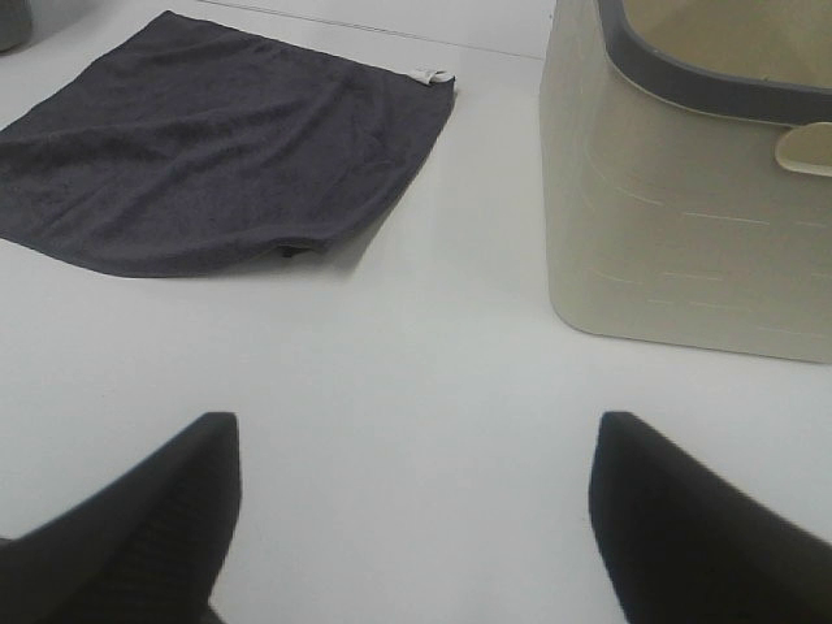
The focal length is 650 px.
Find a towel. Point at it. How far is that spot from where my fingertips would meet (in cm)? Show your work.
Where the fingertips would meet: at (417, 458), depth ~ 12.0 cm
Towel: at (215, 155), depth ~ 54.4 cm
Ahead = object depth - fingertip depth = 54.4 - 12.0 = 42.4 cm
Right of the fingertips ~ -16.7 cm
Down from the fingertips ~ -14.3 cm
Distance = sqrt(ahead**2 + right**2 + down**2) = sqrt(42.4**2 + (-16.7)**2 + (-14.3)**2) = 47.8 cm
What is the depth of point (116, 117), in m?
0.565
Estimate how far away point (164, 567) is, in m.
0.087
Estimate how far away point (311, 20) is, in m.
0.705
